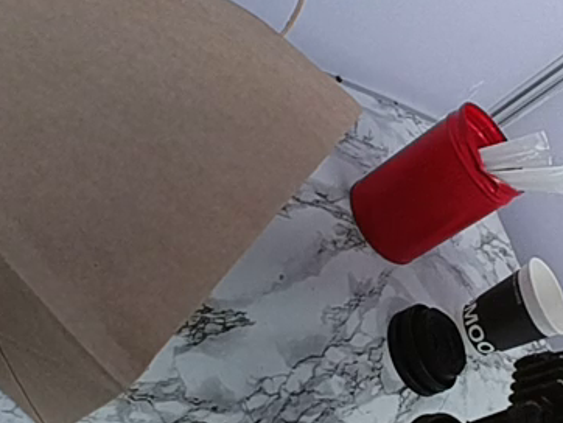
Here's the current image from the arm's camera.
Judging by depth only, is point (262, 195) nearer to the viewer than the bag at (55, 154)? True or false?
False
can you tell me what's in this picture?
a brown paper bag, a red canister holding wrapped straws, a black and white paper cup and a black lid sit on a marble-patterned counter.
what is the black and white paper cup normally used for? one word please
drinking
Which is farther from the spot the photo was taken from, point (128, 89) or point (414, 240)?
Point (414, 240)
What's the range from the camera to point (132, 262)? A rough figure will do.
20 cm
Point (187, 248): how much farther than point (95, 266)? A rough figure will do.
3 cm
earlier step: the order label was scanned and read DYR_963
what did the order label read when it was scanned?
it read DYR_963
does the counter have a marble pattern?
yes, it's white with dark marble-style veins.
